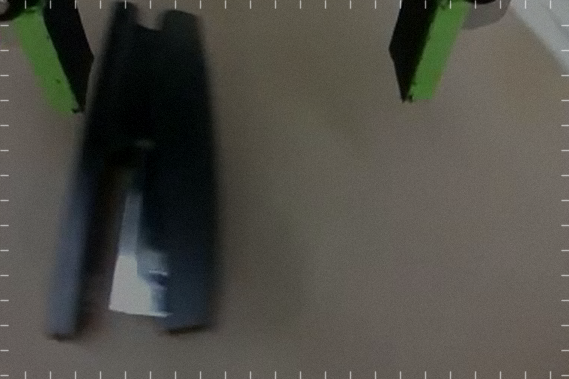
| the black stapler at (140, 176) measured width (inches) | 1.9 |
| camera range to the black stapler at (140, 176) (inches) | 6.9 |
